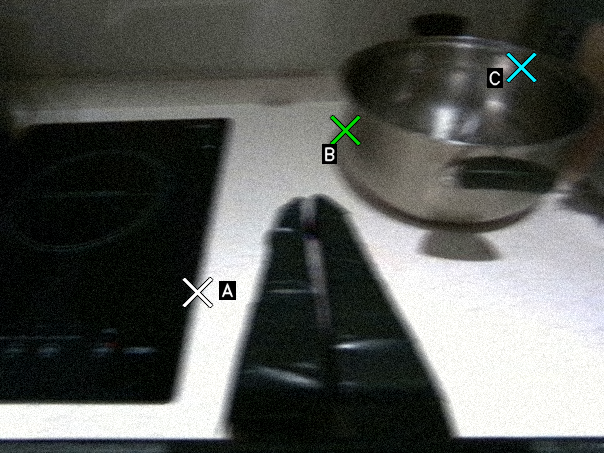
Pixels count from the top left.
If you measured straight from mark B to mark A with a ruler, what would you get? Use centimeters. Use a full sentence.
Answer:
Going straight from mark B to mark A covers 20.3 cm.
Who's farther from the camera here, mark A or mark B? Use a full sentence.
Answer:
Comparing how far mark A and mark B are from the camera, the farther is mark B.
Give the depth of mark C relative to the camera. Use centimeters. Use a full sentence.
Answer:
Relative to the camera, mark C sits at a depth of 42.2 cm.
